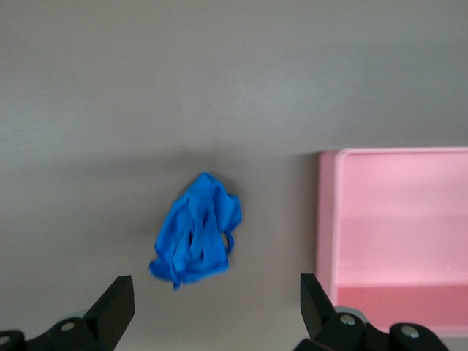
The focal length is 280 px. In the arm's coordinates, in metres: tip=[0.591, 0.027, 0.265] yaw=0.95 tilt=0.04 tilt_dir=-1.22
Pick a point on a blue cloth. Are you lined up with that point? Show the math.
Blue cloth: at (192, 252)
Spot straight below the gripper: (230, 194)
Error right in the image ≈ -0.051 m
Error up in the image ≈ -0.075 m
Image right, in the arm's axes = (cos(yaw), sin(yaw)) = (cos(0.95), sin(0.95)) = (0.582, 0.813)
Image up, in the arm's axes = (-sin(yaw), cos(yaw)) = (-0.813, 0.582)
Move = error right · image right + error up · image up = -0.051 · (0.582, 0.813) + (-0.075) · (-0.813, 0.582) = (0.031, -0.085) m
Target = tip + move = (0.591, 0.027) + (0.031, -0.085) = (0.622, -0.058) m
Length of the move = √(0.031² + (-0.085)²) = 0.090 m
Lined up (within 0.02 m)? 0.090 ≥ 0.02, so no
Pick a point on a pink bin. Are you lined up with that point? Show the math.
Pink bin: at (392, 256)
Spot straight below the gripper: (230, 194)
Error right in the image ≈ 0.243 m
Error up in the image ≈ -0.103 m
Image right, in the arm's axes = (cos(yaw), sin(yaw)) = (cos(0.95), sin(0.95)) = (0.582, 0.813)
Image up, in the arm's axes = (-sin(yaw), cos(yaw)) = (-0.813, 0.582)
Move = error right · image right + error up · image up = 0.243 · (0.582, 0.813) + (-0.103) · (-0.813, 0.582) = (0.225, 0.138) m
Target = tip + move = (0.591, 0.027) + (0.225, 0.138) = (0.816, 0.165) m
Length of the move = √(0.225² + 0.138²) = 0.264 m
Lined up (within 0.02 m)? 0.264 ≥ 0.02, so no
